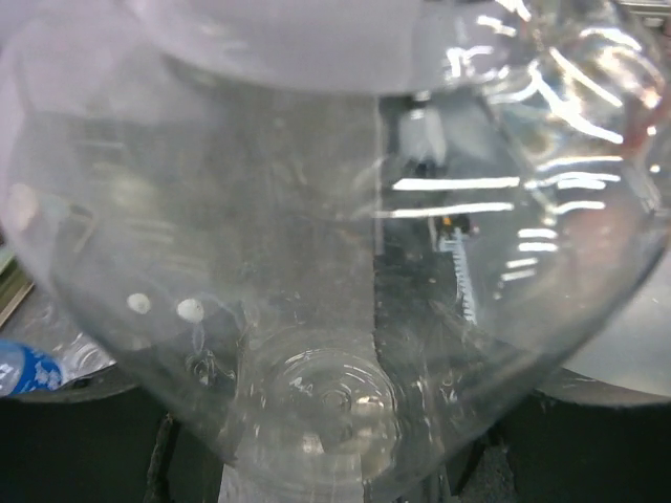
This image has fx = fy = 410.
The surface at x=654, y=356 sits 51.0 centimeters from the camera.
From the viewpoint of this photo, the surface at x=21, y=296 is 50.6 centimeters away.
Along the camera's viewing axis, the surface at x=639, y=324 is 53.5 centimeters out.
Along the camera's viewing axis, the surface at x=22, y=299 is 50.5 centimeters out.
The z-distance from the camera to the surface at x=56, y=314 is 50.0 centimeters.
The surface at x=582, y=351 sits 50.5 centimeters from the camera.
